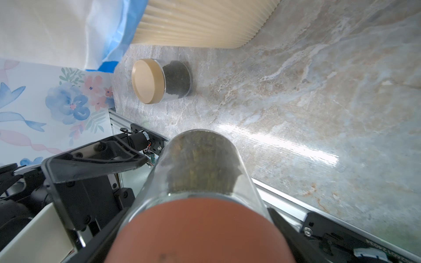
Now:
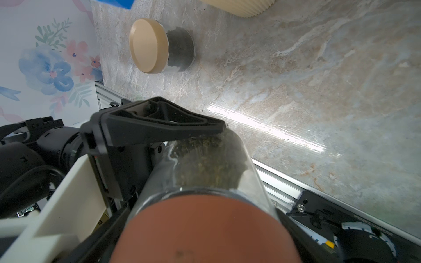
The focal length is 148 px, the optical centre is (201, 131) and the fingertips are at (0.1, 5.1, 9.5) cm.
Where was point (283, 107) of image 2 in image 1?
[276, 127]
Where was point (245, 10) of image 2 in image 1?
[231, 43]
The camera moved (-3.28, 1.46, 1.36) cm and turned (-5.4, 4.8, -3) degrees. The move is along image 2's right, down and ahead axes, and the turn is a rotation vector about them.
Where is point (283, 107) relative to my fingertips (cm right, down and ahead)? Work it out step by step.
In image 1: (276, 127)
Lens distortion: small
Without the rotation = (276, 127) rotated by (5.4, -4.8, 3) degrees = (262, 117)
Shift in x = 262 - 283 = -21 px
Pixels from centre = 262 - 201 = 61 px
Depth = (focal length * move right - pixels from centre * move ahead) / shift = (148 * (-3.28) - 61 * 1.36) / (-21) = (-485.44 - 82.96) / (-21) = -568.4 / (-21) = 27.1 cm
Right of the camera: about 15.1 cm
Down from the camera: about -4.1 cm
Offset = (right, down, depth) - fingertips = (15.1, -4.1, 27.1) - (0.1, 5.1, 9.5) = (15.0, -9.2, 17.6) cm
Between the fingers? no
